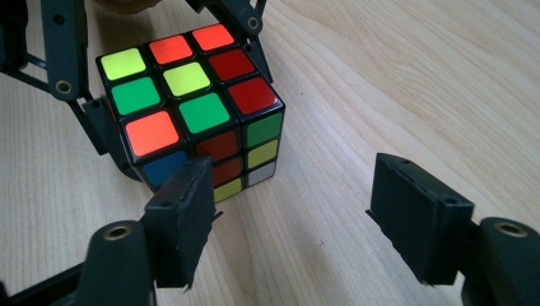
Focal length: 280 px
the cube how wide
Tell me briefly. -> Approximately 5.6 cm.
